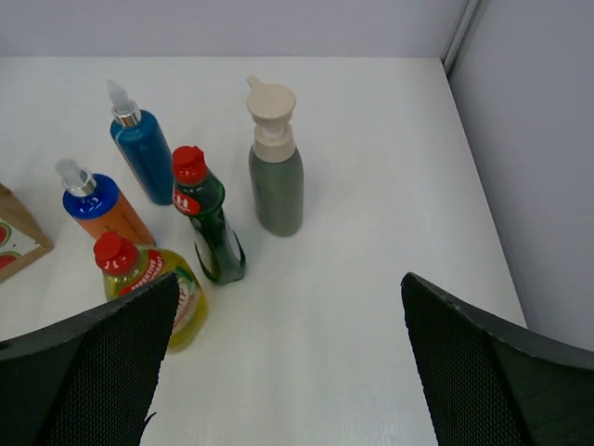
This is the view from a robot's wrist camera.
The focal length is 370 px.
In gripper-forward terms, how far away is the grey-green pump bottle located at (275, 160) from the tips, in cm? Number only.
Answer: 22.7
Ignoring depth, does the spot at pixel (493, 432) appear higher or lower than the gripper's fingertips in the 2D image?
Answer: lower
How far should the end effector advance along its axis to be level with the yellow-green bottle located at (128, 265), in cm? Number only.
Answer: 7.9
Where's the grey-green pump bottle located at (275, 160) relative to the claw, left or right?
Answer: left
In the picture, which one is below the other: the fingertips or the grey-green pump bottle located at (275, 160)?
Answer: the fingertips
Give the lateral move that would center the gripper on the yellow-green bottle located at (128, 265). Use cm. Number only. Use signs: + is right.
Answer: -12.8
